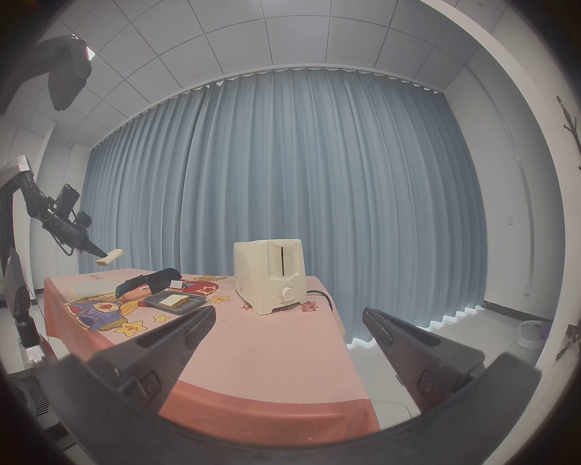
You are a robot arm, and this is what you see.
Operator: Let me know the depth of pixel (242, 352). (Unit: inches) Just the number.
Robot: 7.4
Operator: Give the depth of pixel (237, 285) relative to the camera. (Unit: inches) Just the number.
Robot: 17.2
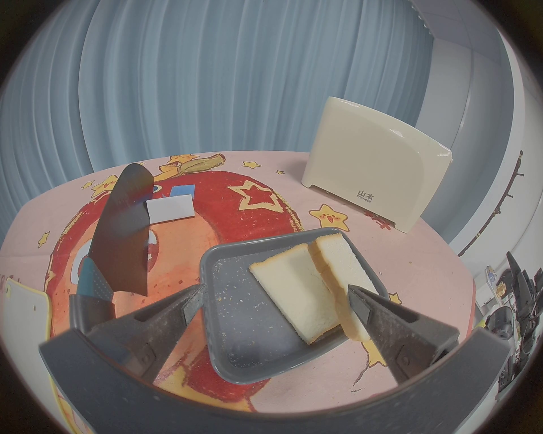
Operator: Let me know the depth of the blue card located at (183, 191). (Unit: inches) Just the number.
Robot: 8.1
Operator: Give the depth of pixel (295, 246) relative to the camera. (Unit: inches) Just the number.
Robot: 5.5
